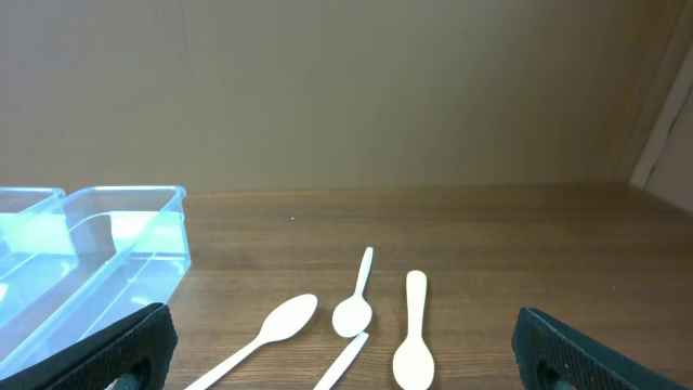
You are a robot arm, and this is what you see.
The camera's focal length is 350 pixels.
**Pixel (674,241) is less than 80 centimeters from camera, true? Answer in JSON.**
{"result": true}

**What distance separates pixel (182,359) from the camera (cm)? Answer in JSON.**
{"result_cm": 30.7}

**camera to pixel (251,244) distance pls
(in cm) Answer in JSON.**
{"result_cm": 47.3}

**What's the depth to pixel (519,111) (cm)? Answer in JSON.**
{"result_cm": 57.9}

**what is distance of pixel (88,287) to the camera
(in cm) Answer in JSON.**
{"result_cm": 24.9}

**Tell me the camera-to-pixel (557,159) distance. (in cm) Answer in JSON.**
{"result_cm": 61.9}

